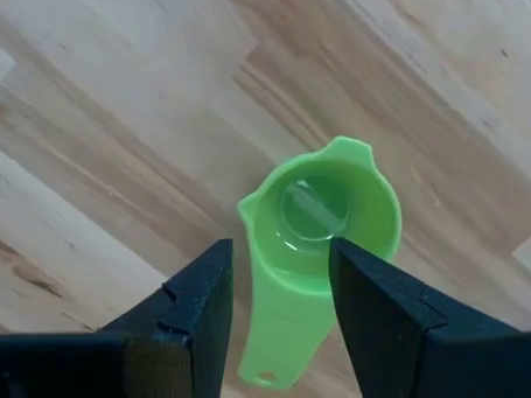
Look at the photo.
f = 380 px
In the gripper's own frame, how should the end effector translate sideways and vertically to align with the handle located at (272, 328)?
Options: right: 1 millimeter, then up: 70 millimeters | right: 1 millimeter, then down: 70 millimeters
right: 1 millimeter, then down: 70 millimeters
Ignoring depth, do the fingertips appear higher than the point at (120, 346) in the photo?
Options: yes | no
yes
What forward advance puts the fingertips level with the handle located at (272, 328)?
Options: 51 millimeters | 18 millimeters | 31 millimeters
51 millimeters
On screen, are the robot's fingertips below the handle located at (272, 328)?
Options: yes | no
no
